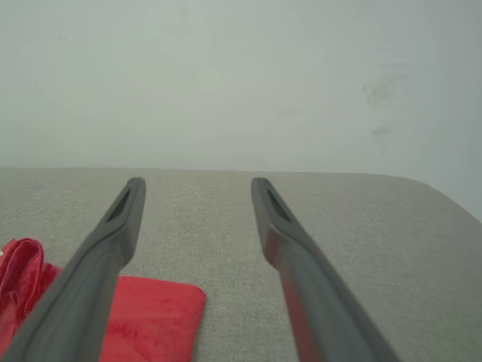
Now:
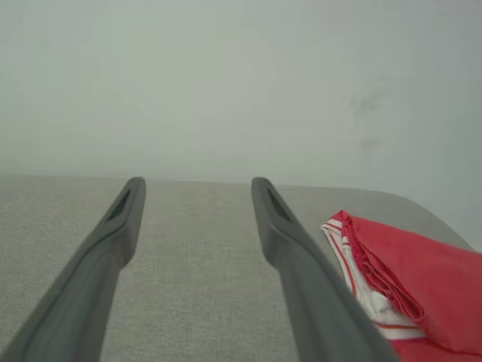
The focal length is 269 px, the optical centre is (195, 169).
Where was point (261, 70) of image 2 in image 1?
[275, 61]
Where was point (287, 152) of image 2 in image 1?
[301, 141]
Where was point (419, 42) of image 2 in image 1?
[432, 27]
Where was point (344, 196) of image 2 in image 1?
[360, 180]
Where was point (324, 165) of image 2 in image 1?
[338, 154]
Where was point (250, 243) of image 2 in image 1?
hidden
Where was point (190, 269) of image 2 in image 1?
[215, 245]
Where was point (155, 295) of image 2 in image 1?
[184, 267]
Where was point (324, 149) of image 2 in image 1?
[339, 137]
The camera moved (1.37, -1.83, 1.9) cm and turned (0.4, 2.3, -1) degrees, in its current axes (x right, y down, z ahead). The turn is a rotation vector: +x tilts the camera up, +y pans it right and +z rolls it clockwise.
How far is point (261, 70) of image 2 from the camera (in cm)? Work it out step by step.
Match in image 1: (275, 61)
Lens distortion: small
Without the rotation = (275, 61) rotated by (-0.4, -2.3, 1) degrees = (265, 66)
Shift in x = 265 - 261 = 4 px, too small to triangulate
Depth ≈ 58.8 cm
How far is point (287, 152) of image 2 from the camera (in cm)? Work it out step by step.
Match in image 1: (301, 141)
Lens distortion: small
Without the rotation = (301, 141) rotated by (-0.4, -2.3, 1) degrees = (289, 145)
Shift in y = 145 - 152 = -7 px, too small to triangulate
Depth ≈ 65.1 cm
